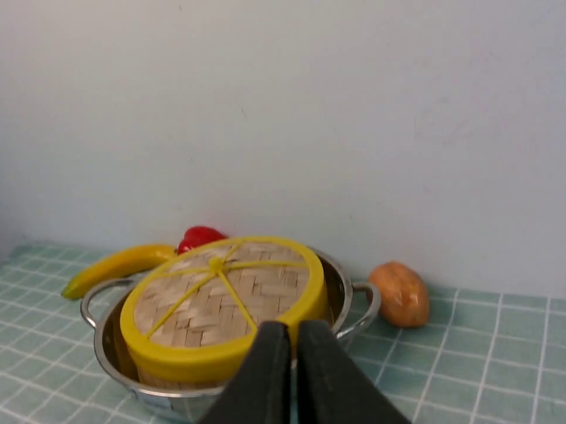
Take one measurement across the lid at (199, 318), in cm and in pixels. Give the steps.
Actual size ≈ 21.8 cm
Edges: (132, 355), (317, 256)
Size in pixels = √((317 - 132)² + (355 - 256)²) = 210 px
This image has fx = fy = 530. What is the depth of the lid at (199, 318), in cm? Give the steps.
Distance = focal length · actual size / size in pixels = 530 · 21.8 / 210 = 55.0 cm
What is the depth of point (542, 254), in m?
0.587
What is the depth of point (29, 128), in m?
0.884
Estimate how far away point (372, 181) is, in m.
0.641
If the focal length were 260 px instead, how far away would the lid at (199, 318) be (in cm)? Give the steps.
Distance = focal length · actual size / size in pixels = 260 · 21.8 / 210 = 27.0 cm
